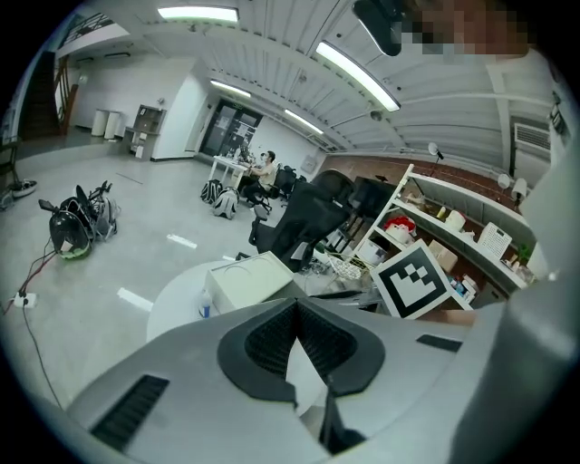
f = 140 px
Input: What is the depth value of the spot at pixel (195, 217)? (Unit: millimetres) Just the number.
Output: 1540
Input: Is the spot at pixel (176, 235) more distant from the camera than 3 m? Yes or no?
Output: no
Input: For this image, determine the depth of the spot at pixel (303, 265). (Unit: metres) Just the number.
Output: 1.087
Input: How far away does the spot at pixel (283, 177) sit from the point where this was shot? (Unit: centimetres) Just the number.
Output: 294.7
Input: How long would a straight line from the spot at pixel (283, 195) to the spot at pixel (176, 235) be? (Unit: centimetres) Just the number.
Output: 381.7
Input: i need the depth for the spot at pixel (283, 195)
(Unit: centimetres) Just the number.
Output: 464.9
